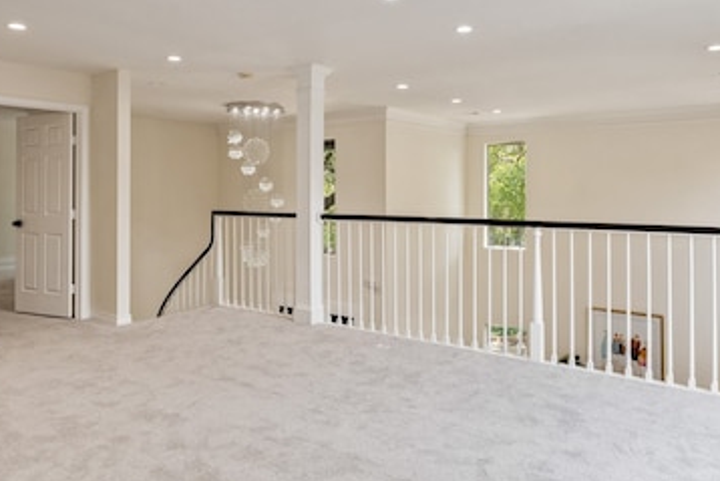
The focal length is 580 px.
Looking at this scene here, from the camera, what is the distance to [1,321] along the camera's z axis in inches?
228

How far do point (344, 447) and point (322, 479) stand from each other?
1.04 feet

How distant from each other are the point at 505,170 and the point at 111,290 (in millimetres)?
6241

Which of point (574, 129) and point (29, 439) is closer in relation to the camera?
point (29, 439)

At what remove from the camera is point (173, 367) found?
13.6ft

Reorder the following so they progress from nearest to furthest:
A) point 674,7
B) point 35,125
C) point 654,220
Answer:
point 674,7
point 35,125
point 654,220

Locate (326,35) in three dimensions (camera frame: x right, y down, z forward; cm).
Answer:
(-24, -153, 423)

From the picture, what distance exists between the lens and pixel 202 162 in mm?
9393

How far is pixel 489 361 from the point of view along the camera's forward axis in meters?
4.19

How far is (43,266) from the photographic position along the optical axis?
19.6 feet

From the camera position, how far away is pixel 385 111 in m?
7.83

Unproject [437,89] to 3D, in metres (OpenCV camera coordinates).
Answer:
(0.88, -1.72, 6.42)

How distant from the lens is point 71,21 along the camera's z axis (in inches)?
153

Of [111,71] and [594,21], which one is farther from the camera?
[111,71]

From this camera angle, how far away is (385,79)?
589cm

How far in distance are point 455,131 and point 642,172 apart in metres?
2.87

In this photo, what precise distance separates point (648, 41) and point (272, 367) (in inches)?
143

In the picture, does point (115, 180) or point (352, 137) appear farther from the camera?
point (352, 137)

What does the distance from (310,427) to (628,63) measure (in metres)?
4.07

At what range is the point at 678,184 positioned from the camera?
25.0 feet

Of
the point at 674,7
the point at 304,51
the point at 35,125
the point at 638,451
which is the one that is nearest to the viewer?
the point at 638,451

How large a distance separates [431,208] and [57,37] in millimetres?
5759

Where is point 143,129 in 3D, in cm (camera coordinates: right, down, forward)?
(-311, -164, 853)
